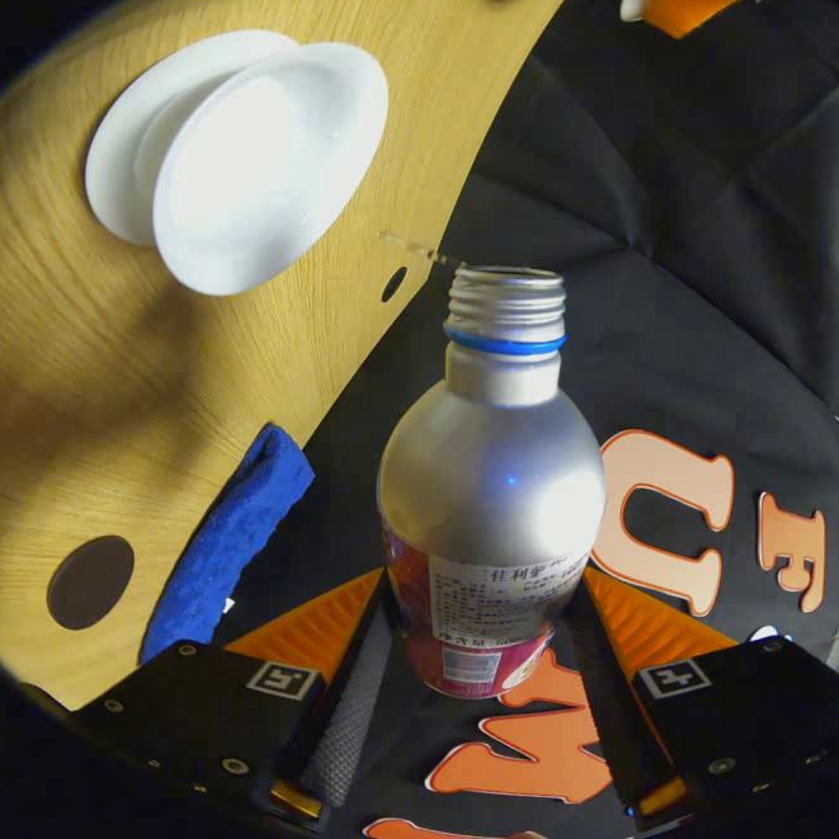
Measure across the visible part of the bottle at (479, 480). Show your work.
True size ≈ 5.5 cm
Opposite edges: (378, 495), (601, 464)
Size in the image = √((601 − 378)² + (495 − 464)²) = 225 px
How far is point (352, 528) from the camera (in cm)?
45.4
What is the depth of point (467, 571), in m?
0.086
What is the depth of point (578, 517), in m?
0.088
